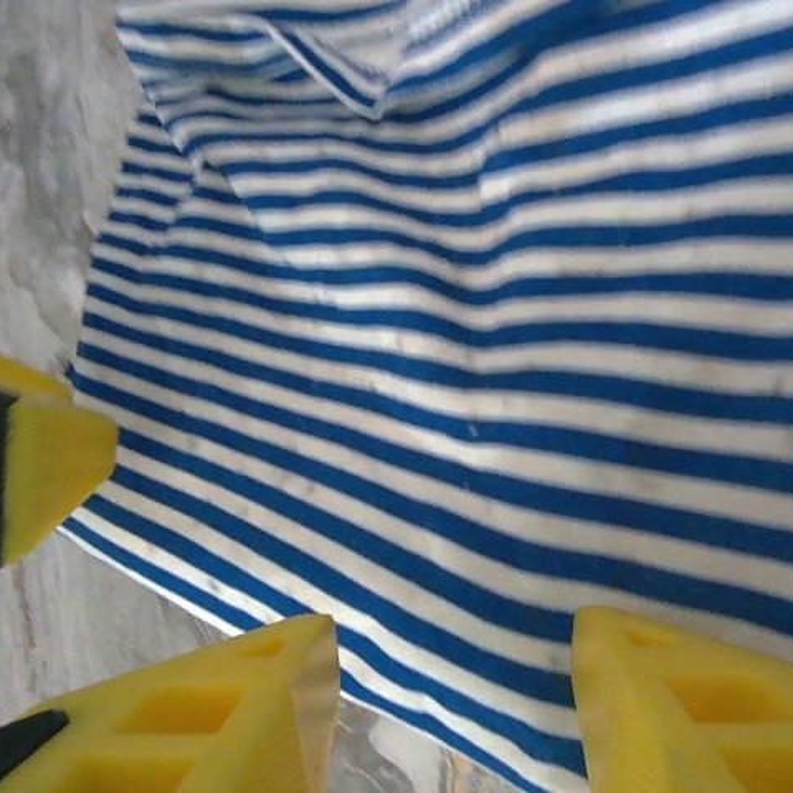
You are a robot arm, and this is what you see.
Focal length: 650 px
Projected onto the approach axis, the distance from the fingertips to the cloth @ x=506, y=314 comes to 0.050 m.
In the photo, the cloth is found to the right of the gripper.
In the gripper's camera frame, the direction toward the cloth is up.
